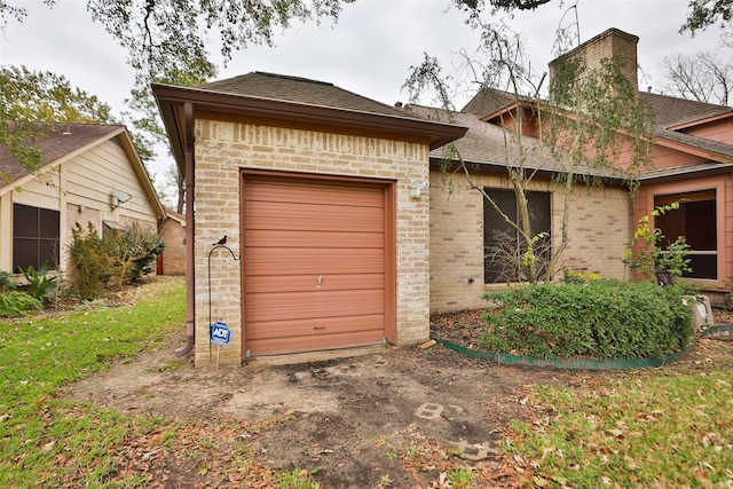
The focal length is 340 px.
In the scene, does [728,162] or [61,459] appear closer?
[61,459]

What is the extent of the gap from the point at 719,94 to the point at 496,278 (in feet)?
70.3

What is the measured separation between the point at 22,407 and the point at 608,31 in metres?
14.1

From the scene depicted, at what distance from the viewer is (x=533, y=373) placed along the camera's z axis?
4031 millimetres

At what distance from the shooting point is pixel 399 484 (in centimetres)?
218

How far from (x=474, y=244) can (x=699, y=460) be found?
516 cm

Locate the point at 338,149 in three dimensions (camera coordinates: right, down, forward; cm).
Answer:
(-38, -129, 465)

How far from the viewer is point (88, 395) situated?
11.1 feet

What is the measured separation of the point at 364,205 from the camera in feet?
16.5

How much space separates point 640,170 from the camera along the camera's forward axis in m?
8.84

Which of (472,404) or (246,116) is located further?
(246,116)

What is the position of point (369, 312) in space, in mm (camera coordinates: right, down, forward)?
(42, 998, 5051)

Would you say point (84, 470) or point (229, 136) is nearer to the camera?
point (84, 470)

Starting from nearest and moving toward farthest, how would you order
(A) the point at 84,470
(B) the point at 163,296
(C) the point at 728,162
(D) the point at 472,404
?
(A) the point at 84,470 < (D) the point at 472,404 < (C) the point at 728,162 < (B) the point at 163,296

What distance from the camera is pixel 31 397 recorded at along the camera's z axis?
3.28 meters

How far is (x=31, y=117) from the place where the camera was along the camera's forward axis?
17.8 feet

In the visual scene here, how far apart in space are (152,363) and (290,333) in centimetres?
173

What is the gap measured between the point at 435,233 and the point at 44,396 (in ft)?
19.6

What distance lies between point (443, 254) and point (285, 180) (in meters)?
3.69

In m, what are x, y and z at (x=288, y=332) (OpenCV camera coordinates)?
(-1.06, 1.19, 4.62)

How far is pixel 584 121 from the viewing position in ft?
18.4

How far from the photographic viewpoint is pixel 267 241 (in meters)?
4.49

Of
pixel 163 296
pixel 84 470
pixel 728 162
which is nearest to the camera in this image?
pixel 84 470
